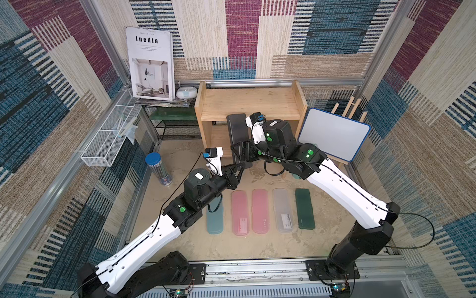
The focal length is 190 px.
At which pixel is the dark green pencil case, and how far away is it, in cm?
(305, 208), 91.7 cm
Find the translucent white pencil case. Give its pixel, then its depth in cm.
(283, 213), 89.6 cm
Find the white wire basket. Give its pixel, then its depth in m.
(103, 149), 0.720 m
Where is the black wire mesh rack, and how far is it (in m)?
(166, 129), 1.195 m
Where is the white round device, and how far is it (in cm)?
(186, 92), 87.6 cm
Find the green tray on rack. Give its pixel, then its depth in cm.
(160, 113), 101.0 cm
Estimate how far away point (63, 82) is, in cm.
60.7
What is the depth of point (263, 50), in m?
0.855
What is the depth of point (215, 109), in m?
0.736
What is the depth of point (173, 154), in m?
1.156
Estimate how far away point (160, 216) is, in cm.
49.3
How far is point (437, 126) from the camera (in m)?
0.630
